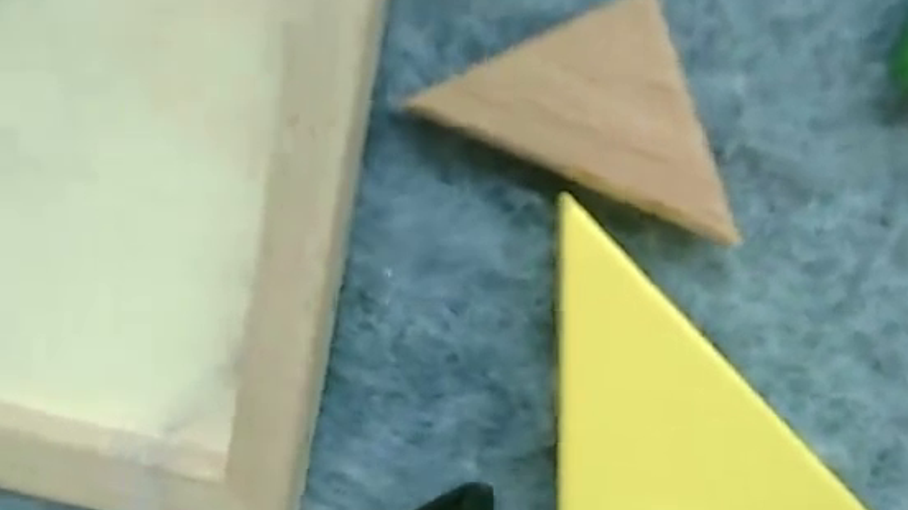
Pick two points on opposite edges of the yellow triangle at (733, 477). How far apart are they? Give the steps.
Real size ≈ 4.2 cm
Opposite edges: (559, 476), (838, 478)
Size in the image = √((838 - 559)² + (478 - 476)²) = 279 px
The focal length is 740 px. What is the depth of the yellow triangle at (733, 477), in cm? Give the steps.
Distance from the camera = focal length · real size / size in the image = 740 · 4.2 / 279 = 11.1 cm
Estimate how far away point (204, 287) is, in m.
0.107
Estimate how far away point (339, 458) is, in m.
0.118
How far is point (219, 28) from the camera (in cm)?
9.8
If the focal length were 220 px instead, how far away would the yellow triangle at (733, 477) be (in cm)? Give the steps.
Distance from the camera = focal length · real size / size in the image = 220 · 4.2 / 279 = 3.3 cm
